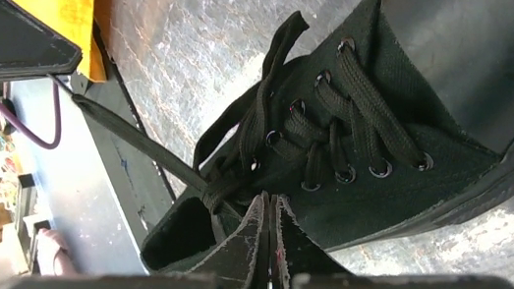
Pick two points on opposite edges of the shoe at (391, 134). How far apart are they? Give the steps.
Actual span ~ 8.2 cm
Edges: (336, 30), (440, 225)
Apparent span = sqrt((440 - 336)**2 + (225 - 30)**2) = 221 px
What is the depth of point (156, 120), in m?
0.348
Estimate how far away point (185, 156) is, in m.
0.323
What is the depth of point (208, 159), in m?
0.173
